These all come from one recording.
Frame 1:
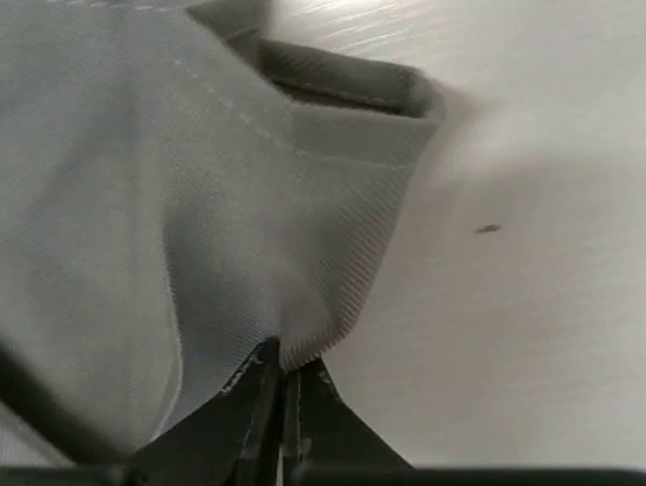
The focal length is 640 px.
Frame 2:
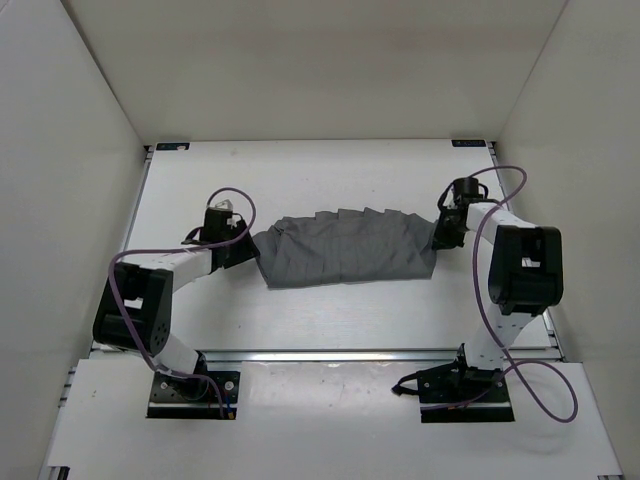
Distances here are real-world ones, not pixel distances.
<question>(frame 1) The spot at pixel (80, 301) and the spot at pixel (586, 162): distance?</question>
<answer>10.9 cm</answer>
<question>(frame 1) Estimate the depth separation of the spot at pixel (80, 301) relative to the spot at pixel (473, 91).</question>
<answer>2.3 cm</answer>
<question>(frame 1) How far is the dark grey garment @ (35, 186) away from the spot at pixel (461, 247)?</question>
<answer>8.9 cm</answer>
